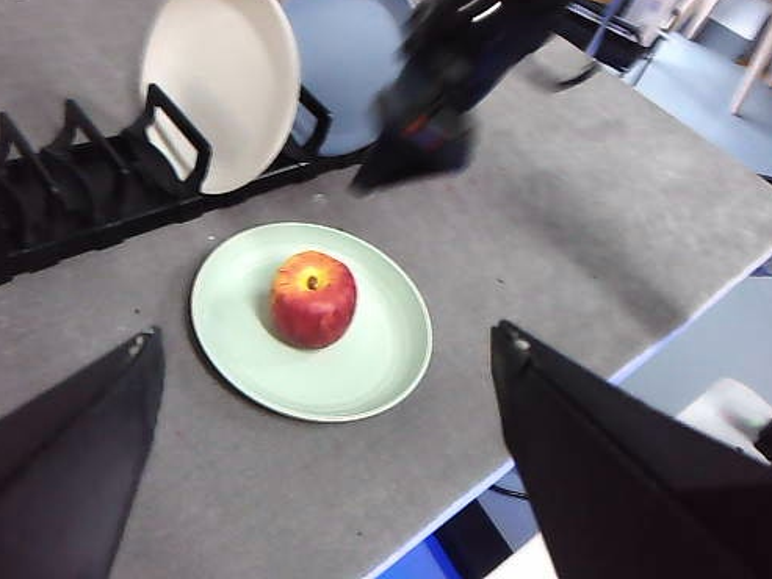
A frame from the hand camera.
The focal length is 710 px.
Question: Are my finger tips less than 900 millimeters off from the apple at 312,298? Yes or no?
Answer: Yes.

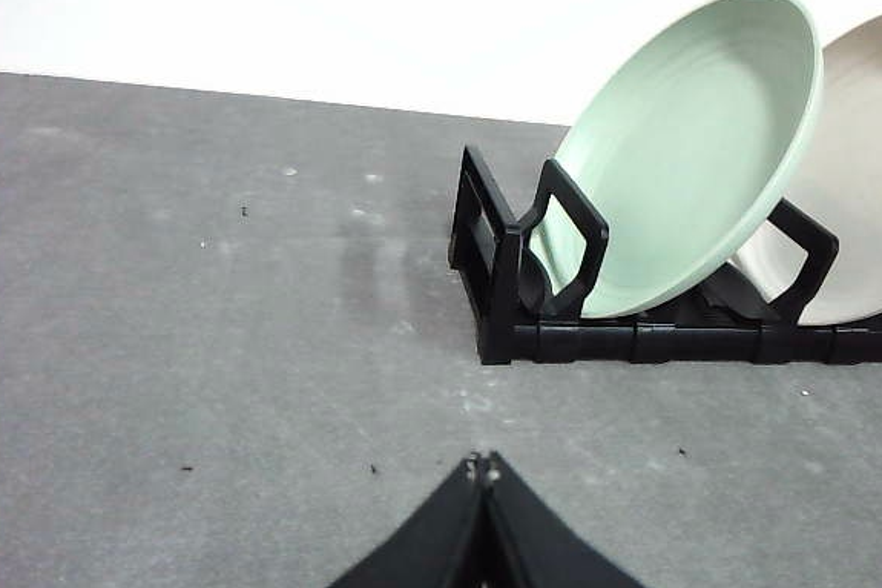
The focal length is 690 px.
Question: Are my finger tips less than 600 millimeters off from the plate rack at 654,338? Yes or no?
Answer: Yes.

